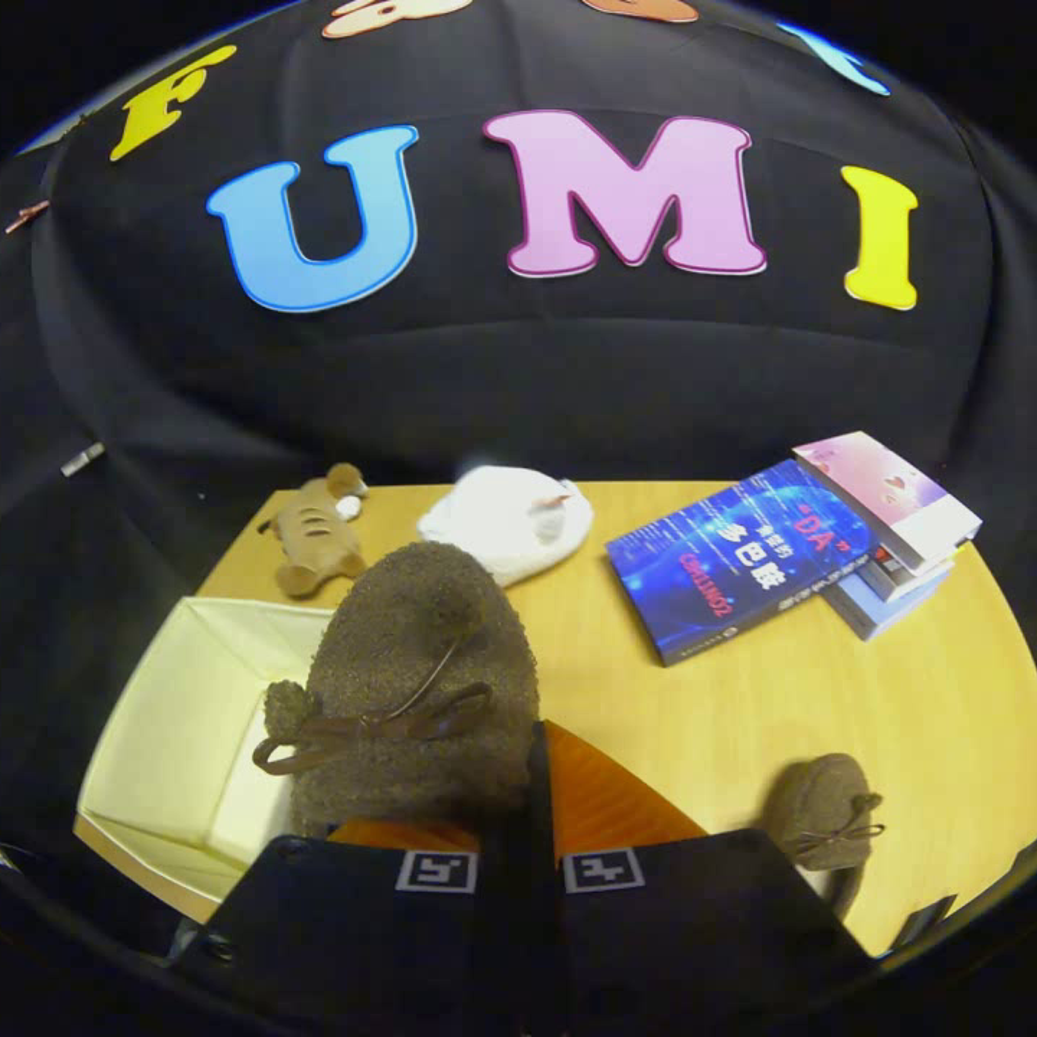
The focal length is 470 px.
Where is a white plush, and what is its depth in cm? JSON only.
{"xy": [509, 522], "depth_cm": 48.5}
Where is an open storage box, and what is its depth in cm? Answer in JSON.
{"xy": [177, 735], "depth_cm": 31.8}
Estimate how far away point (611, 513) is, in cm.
62.5
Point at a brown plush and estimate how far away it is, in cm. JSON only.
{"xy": [319, 532], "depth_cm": 58.4}
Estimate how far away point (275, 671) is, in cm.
43.5
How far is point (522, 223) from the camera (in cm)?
47.6
